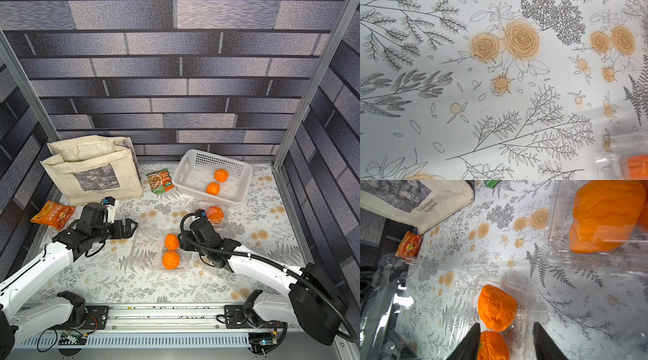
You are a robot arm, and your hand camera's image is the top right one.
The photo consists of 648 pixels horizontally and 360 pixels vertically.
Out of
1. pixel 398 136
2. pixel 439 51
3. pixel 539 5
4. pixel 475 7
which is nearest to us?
pixel 398 136

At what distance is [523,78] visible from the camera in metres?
0.25

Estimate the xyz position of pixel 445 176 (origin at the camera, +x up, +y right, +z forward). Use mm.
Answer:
(-67, -47, 205)

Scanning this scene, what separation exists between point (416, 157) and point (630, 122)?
23.7cm

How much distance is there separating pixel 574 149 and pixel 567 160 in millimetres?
14

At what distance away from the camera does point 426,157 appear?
0.20 meters

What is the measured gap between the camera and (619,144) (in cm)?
26.4

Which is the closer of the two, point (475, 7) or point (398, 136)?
point (398, 136)

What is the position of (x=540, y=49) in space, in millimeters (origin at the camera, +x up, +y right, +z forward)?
(42, 41, 262)

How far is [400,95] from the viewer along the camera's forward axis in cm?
20.9

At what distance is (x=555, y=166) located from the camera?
236mm

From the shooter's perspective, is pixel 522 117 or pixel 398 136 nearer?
pixel 398 136

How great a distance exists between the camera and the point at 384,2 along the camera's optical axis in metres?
0.22

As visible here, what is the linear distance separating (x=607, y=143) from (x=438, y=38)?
0.21 meters

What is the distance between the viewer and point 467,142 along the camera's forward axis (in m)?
0.22

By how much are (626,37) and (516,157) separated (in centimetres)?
21.4

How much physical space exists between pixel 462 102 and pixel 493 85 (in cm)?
3.4

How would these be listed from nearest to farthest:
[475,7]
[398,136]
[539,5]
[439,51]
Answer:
1. [398,136]
2. [439,51]
3. [475,7]
4. [539,5]

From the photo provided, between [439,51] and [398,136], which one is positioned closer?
[398,136]

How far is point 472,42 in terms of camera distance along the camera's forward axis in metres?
0.24

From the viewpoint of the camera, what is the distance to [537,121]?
0.24 meters

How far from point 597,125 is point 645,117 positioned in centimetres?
7.7

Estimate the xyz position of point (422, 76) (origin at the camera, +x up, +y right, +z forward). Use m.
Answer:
(0.011, -0.070, 0.218)
